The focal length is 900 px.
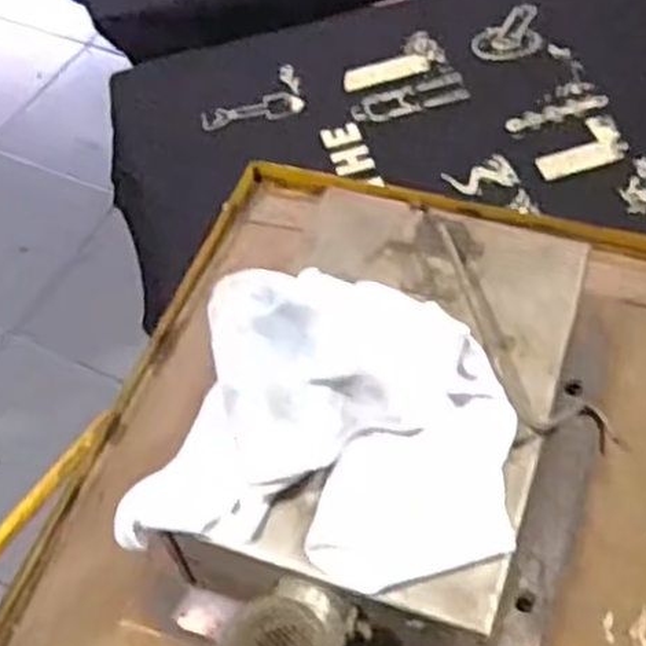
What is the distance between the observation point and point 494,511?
0.38 meters

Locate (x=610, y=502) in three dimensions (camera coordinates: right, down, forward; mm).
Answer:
(149, 93, 464)

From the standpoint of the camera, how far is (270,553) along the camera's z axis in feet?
1.24

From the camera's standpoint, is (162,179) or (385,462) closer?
(385,462)

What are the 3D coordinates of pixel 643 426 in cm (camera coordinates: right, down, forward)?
(17.7, 5.7, 49.2)

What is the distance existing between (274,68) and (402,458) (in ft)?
1.73

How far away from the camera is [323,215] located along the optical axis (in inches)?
19.18

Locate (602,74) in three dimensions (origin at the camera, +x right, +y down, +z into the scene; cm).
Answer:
(26.5, -23.5, 83.0)

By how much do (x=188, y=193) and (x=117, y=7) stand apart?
0.889 ft

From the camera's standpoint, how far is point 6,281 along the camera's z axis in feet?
5.60

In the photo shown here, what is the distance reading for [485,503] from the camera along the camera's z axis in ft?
1.25

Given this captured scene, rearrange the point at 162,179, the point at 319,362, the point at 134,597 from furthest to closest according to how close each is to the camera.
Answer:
1. the point at 162,179
2. the point at 134,597
3. the point at 319,362

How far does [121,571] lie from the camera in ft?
1.54

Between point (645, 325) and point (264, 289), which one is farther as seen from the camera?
point (645, 325)

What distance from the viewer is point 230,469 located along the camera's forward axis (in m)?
0.39

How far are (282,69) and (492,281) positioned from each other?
1.457 feet

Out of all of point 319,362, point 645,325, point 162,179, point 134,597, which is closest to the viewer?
point 319,362

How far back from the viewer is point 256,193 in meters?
0.67

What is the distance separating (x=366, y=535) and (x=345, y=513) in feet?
0.04

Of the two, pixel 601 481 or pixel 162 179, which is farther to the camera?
pixel 162 179

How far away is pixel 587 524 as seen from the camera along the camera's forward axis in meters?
0.45

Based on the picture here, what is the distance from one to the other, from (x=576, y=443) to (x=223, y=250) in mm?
283

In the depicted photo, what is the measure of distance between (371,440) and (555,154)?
425 millimetres
